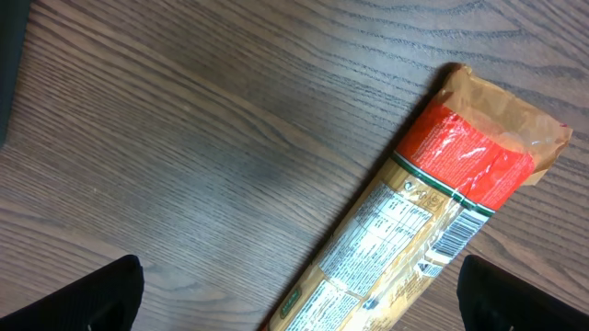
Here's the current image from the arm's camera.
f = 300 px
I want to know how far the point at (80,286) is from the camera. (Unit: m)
About 0.071 m from the camera.
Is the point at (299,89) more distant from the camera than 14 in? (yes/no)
No.
